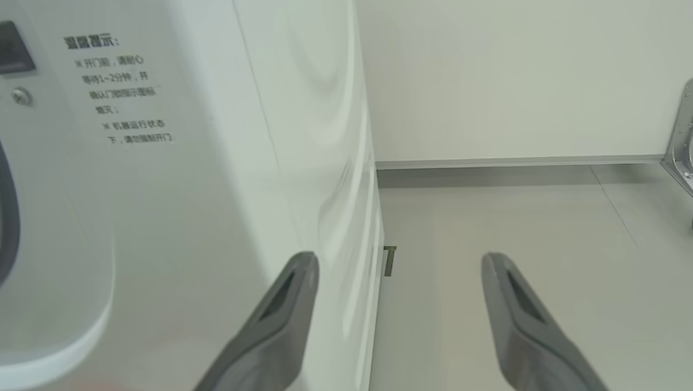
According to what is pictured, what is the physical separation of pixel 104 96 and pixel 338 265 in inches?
9.57

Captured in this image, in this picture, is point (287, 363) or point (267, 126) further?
point (267, 126)

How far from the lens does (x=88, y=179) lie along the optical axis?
0.216 m

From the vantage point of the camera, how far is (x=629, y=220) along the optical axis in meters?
0.708

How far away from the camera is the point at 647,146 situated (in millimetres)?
745

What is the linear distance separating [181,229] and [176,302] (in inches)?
2.19

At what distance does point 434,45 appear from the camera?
0.712 metres

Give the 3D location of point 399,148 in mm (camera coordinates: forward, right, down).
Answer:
(835, 105, -93)

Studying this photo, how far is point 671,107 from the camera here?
69.8 cm

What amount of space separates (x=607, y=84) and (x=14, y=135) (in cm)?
79.4

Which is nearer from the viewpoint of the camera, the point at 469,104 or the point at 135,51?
the point at 135,51

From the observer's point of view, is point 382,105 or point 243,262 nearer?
point 243,262

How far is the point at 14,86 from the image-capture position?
19.5cm

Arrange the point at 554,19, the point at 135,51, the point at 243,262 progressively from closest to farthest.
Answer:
the point at 135,51, the point at 243,262, the point at 554,19

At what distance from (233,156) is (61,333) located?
21.3cm

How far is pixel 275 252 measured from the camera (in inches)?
8.98

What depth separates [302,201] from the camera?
0.278m

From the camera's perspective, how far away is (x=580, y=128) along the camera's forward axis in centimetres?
74.8

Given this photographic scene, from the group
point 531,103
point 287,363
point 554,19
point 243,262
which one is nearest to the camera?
point 287,363

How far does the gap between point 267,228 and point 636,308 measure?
574 mm

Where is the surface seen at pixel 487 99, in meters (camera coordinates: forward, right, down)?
(0.748, 0.254, -0.172)

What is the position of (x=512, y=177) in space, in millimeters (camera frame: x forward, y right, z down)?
(876, 355, -38)

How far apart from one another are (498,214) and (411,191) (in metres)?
0.189
